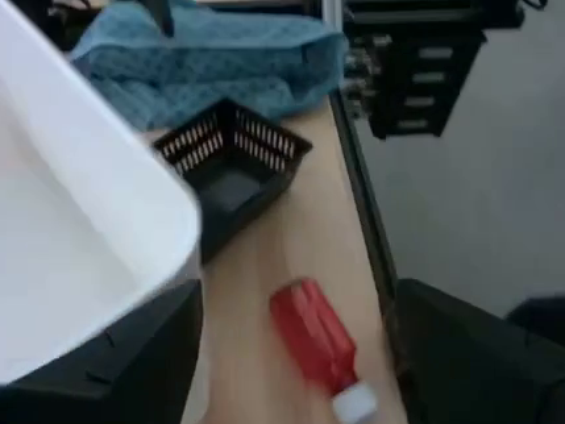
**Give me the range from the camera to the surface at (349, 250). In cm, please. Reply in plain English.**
Depth: 37.8 centimeters.

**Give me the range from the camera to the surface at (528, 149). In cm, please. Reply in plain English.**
Depth: 159.9 centimeters.

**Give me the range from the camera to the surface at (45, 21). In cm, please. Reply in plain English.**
Depth: 52.0 centimeters.

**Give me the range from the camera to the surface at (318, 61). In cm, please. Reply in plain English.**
Depth: 47.9 centimeters.

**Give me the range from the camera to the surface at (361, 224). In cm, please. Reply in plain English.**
Depth: 39.3 centimeters.

